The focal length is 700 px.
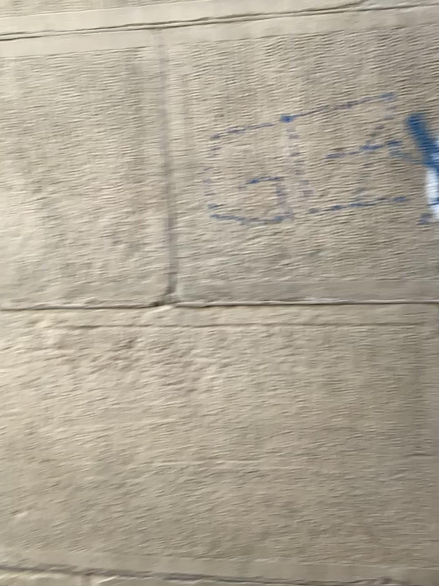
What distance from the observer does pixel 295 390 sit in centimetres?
223

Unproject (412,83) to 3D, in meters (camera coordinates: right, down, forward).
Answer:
(0.58, -0.63, 2.03)

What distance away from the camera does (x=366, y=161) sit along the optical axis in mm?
2095

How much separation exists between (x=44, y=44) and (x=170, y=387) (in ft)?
3.93

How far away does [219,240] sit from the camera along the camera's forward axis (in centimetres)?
223

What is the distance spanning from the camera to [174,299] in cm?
229

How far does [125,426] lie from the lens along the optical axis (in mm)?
2376

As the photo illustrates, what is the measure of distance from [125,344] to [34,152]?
0.71 m

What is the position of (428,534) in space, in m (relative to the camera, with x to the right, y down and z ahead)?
(0.65, 0.75, 2.20)

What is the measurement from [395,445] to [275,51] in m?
1.28

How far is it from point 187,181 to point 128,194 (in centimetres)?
20

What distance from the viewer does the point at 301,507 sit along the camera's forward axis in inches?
89.6

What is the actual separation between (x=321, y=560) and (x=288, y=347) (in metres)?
0.69

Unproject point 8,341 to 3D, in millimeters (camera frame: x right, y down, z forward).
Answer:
(-719, 163, 2430)

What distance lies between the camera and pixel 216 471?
2323mm

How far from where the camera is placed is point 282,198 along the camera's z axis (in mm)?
2166

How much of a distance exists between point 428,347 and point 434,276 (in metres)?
0.22

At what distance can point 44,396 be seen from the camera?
2424 millimetres
